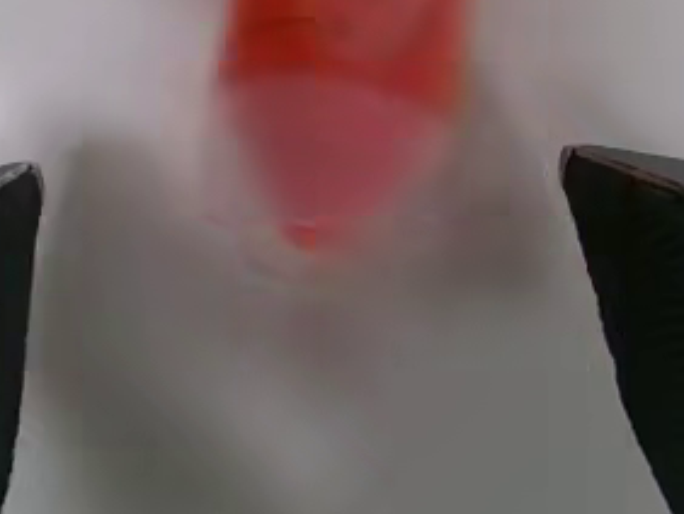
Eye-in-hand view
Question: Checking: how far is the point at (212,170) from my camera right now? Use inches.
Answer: 4.6 inches

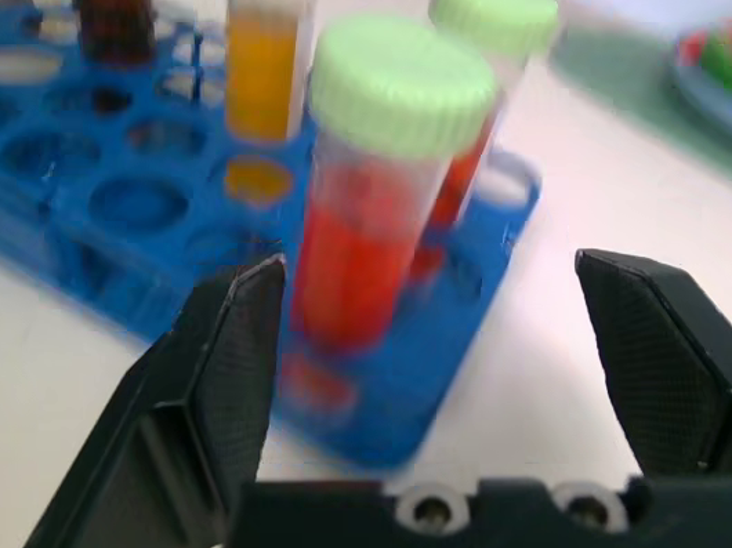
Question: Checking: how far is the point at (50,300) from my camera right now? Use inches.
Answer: 7.7 inches

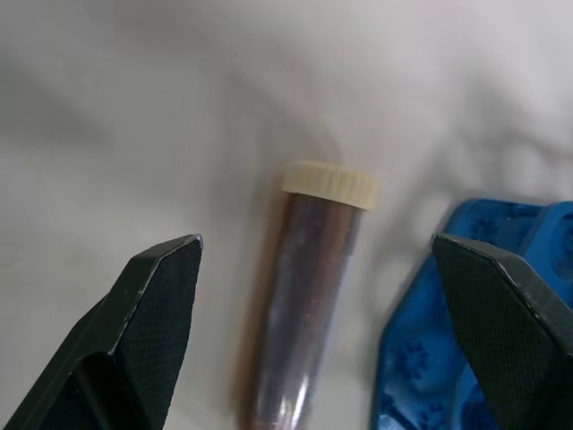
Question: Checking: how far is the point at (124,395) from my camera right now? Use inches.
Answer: 2.4 inches

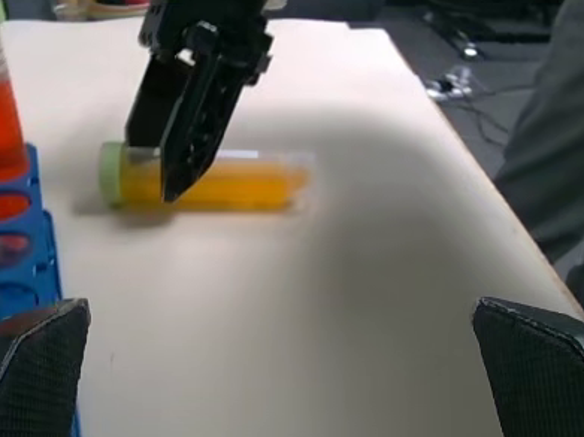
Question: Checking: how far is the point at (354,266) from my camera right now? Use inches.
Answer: 11.6 inches

